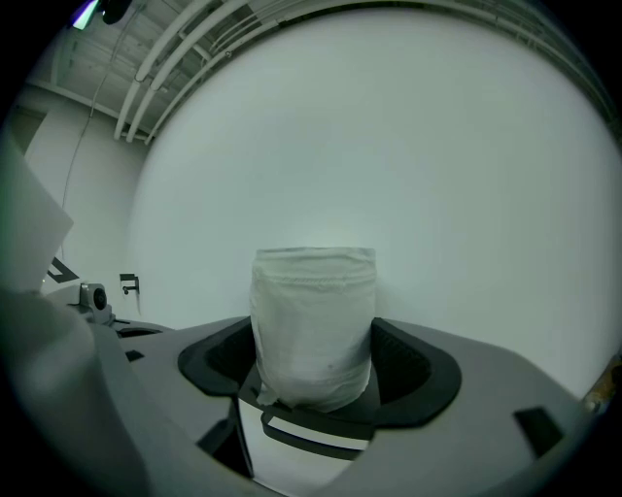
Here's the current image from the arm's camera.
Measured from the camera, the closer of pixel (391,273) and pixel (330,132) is pixel (391,273).
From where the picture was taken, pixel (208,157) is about 25 cm away.
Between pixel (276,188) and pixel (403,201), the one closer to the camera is pixel (403,201).
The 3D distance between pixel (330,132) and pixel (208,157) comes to 26 cm.
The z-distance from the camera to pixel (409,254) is 14 cm.
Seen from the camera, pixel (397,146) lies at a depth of 15 cm.
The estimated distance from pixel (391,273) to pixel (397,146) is 16 cm.
